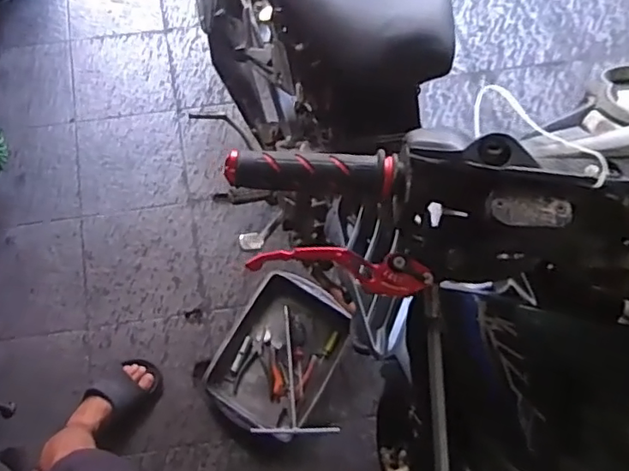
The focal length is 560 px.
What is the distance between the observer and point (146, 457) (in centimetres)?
122.0

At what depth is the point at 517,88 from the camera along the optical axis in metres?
1.76

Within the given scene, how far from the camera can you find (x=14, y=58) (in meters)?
1.48

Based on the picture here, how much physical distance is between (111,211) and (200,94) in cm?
43.3

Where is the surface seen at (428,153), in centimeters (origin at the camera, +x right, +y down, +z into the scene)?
(8.0, -6.2, 44.0)

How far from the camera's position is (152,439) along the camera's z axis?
48.72 inches

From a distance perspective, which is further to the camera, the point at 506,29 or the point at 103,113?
the point at 506,29

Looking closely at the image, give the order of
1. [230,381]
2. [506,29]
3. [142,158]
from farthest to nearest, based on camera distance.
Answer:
[506,29], [142,158], [230,381]

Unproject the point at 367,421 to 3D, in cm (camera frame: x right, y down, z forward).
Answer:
(10.3, 41.5, 133.4)

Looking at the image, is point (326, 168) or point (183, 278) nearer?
point (326, 168)

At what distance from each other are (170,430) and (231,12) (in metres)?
0.94

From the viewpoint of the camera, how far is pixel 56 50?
1517 mm

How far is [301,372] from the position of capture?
1.34 meters

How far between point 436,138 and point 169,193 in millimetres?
1105

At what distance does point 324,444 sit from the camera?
1.31 metres

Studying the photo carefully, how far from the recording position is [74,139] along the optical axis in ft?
4.71

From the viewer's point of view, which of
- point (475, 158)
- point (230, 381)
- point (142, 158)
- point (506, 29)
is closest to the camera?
point (475, 158)

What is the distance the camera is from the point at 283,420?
1.30 m

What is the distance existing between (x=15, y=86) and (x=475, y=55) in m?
1.35

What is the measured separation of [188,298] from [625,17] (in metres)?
1.58

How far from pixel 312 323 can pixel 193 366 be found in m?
0.30

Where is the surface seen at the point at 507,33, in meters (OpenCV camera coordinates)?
(0.563, -0.615, 1.814)

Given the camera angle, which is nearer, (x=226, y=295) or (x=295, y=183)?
(x=295, y=183)
